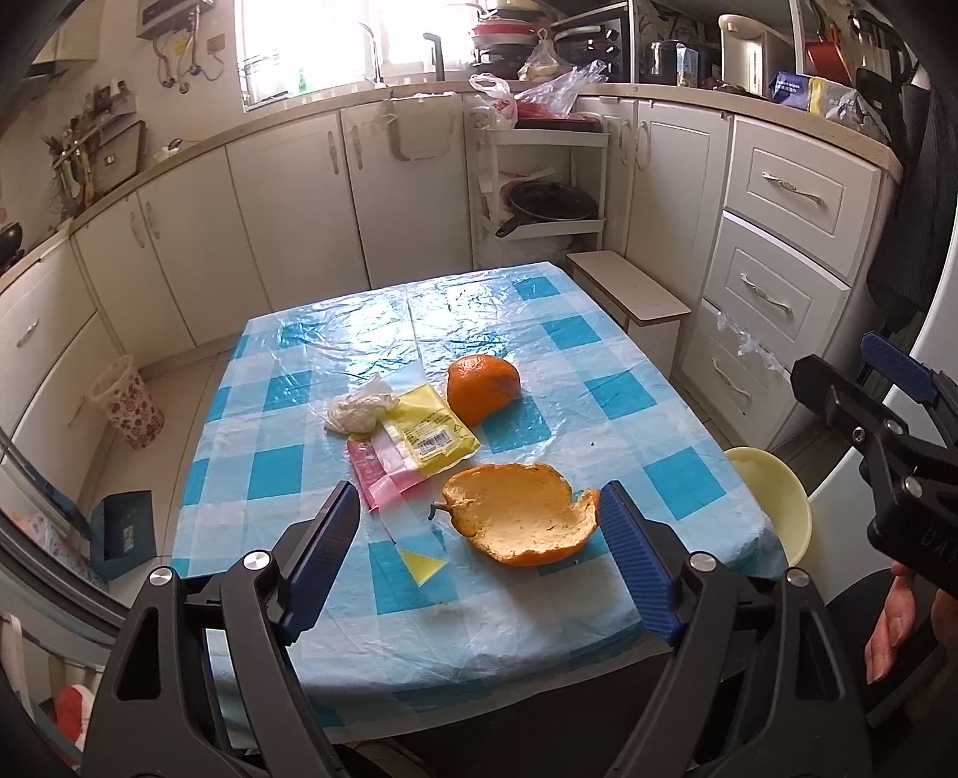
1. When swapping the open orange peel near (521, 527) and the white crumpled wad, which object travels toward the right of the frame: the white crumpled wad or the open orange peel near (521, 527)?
the white crumpled wad
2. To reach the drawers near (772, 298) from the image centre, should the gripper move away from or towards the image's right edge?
towards
